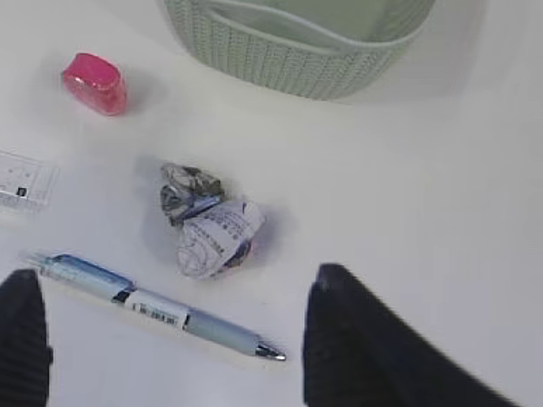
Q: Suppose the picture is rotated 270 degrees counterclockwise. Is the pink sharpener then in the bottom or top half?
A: top
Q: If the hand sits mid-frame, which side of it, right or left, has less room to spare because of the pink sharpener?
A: left
